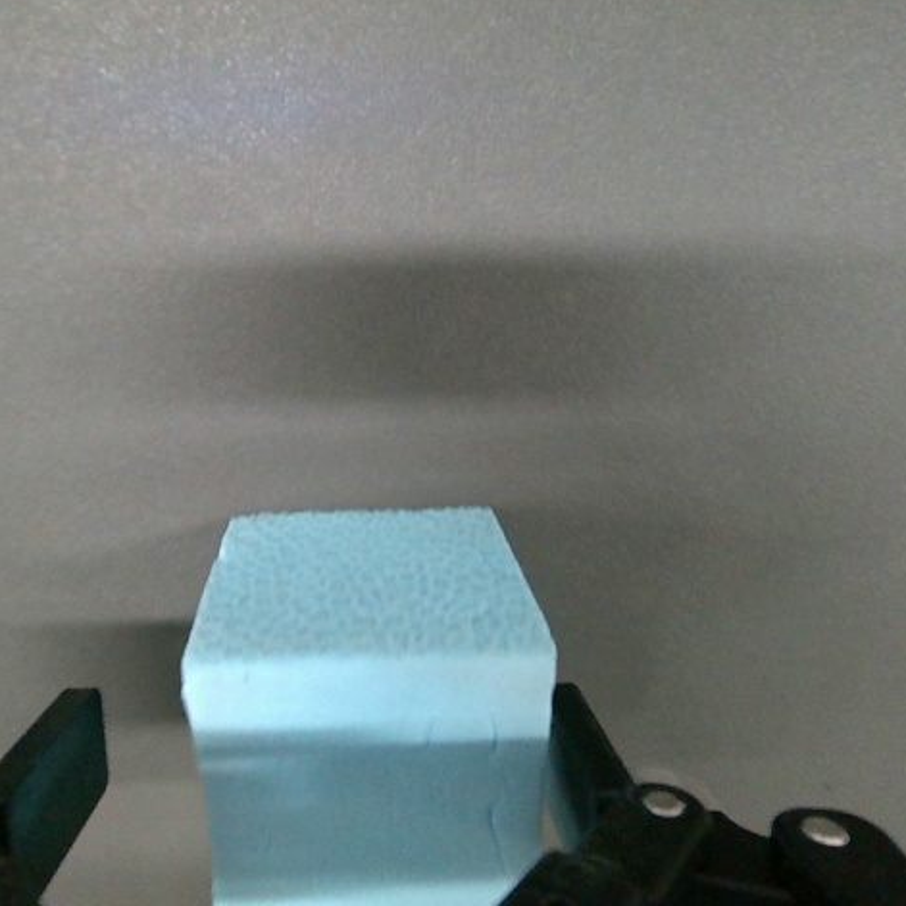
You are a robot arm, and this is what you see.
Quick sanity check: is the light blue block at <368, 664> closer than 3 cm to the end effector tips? No
